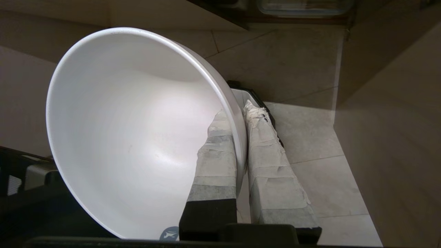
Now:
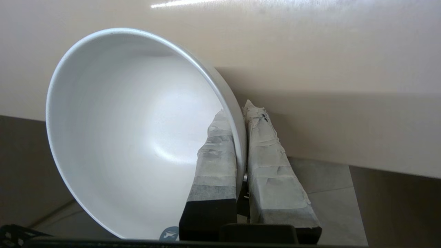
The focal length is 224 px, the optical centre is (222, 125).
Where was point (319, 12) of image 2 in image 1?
out of view
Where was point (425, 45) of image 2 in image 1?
out of view
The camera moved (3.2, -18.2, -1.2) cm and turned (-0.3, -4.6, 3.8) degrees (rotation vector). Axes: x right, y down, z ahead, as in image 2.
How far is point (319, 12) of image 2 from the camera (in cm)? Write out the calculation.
In image 1: out of view, so can't triangulate
Estimated depth ≈ 15.1 cm
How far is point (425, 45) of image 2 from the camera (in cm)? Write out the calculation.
In image 1: out of view, so can't triangulate
Estimated depth ≈ 12.9 cm
